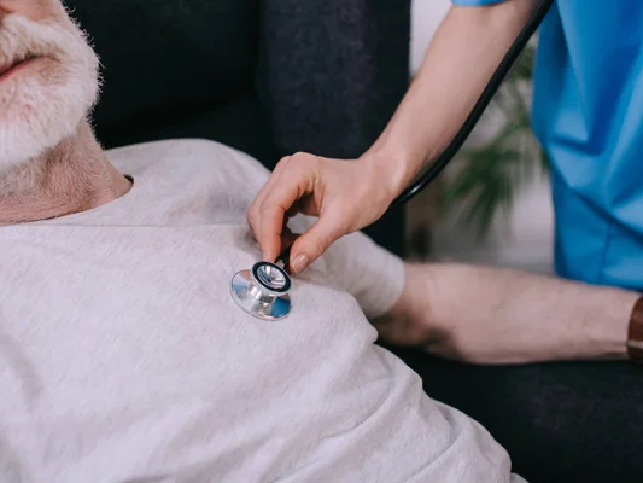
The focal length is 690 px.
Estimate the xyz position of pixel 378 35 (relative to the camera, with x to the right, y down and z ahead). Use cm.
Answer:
(9, -33, 110)

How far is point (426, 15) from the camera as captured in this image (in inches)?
68.6

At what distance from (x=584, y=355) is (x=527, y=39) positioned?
0.44m

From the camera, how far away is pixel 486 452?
0.75 metres

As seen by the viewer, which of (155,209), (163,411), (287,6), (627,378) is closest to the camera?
(163,411)

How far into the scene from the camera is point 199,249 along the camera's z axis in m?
0.71

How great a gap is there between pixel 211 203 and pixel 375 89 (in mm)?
429

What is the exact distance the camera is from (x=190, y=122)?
1.12m

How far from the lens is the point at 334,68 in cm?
112

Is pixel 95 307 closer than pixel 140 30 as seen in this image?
Yes

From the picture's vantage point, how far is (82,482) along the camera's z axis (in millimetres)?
584

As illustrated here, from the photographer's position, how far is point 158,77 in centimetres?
102

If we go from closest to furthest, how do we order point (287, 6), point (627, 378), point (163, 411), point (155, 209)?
point (163, 411) → point (155, 209) → point (627, 378) → point (287, 6)

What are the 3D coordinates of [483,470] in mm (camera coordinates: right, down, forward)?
(168, 238, 712)

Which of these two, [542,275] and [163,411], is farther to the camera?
[542,275]

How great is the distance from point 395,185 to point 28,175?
1.39 feet

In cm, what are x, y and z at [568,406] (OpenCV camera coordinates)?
(32, 22, 90)

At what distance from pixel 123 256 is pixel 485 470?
43 cm

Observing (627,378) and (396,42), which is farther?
(396,42)

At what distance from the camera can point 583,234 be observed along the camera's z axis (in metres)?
1.00

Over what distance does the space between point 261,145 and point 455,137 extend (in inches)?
16.2

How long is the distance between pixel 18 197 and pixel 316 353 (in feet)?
1.12

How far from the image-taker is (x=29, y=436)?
1.92ft
